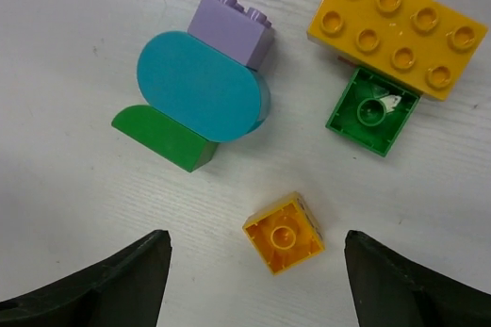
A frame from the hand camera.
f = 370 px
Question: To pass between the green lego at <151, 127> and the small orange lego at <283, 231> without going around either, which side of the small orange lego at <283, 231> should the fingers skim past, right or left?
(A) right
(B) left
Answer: (B)

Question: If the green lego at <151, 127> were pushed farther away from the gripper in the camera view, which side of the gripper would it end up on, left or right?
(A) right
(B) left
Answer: (B)

